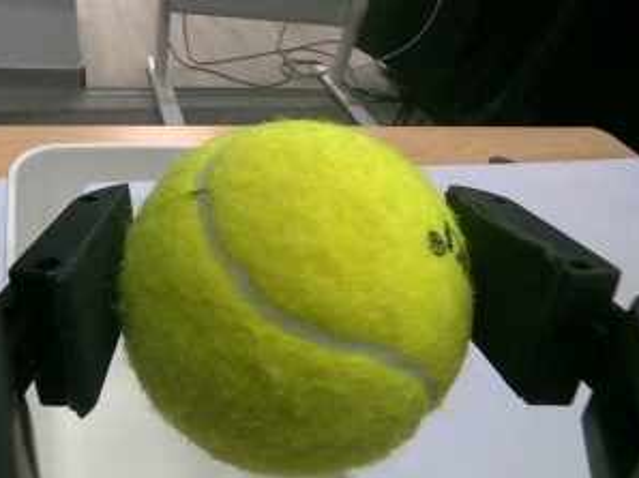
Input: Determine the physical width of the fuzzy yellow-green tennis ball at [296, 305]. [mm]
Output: 54 mm
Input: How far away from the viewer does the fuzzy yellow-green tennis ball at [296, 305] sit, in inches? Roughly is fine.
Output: 2 in
